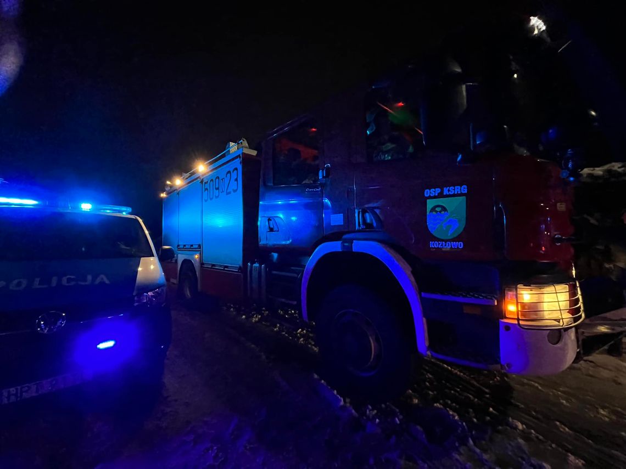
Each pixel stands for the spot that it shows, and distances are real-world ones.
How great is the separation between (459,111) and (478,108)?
18 centimetres

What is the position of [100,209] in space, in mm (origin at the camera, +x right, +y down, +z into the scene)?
(-2593, -309, 3814)

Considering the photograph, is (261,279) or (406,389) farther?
(261,279)

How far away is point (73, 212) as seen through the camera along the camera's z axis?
3412 millimetres

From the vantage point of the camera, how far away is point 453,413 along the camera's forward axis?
8.68ft

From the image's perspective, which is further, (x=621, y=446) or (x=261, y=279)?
(x=261, y=279)

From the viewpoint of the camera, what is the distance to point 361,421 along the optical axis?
2.58 meters

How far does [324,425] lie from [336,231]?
1768mm

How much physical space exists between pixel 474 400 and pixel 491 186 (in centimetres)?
196

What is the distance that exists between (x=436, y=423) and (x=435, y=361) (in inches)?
49.8

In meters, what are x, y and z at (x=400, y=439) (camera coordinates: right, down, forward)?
(0.66, 1.55, 2.36)

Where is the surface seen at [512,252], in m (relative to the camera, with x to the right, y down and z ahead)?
(1.36, 0.12, 2.13)

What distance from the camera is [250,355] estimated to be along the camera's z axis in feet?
13.1

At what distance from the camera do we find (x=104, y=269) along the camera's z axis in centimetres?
302

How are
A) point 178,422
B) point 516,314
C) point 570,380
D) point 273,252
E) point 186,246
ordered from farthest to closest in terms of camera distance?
1. point 186,246
2. point 273,252
3. point 570,380
4. point 178,422
5. point 516,314

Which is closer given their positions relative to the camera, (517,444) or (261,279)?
(517,444)

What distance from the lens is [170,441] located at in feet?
7.77

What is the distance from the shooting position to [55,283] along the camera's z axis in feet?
8.71

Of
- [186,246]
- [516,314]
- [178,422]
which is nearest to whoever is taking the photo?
[516,314]

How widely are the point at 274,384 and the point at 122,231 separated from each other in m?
2.49

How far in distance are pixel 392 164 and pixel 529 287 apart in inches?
56.0

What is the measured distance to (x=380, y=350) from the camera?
9.32 ft

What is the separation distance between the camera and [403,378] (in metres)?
2.70
